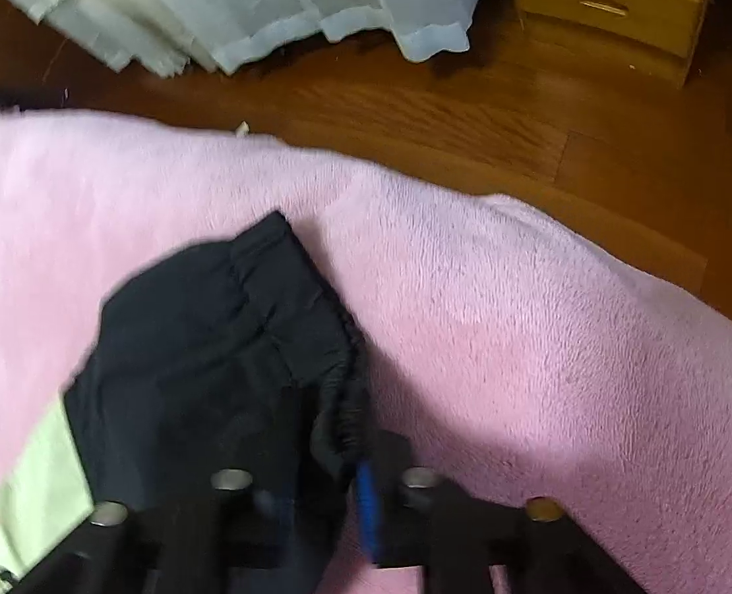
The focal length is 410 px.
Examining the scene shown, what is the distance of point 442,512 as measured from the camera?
0.214 ft

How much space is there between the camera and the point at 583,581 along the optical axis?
0.155 ft

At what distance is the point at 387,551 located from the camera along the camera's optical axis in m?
0.06

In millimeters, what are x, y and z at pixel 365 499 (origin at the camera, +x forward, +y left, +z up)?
(73, -1, -40)

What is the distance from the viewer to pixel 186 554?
0.05m

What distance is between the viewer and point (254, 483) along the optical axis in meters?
0.07

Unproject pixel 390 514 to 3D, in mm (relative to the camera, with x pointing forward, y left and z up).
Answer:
(68, -6, -40)

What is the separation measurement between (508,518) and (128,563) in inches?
2.66

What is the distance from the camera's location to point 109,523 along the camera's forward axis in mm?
52

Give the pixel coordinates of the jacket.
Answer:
[198, 363]

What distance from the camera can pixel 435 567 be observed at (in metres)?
0.05

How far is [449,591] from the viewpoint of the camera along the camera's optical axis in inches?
1.87
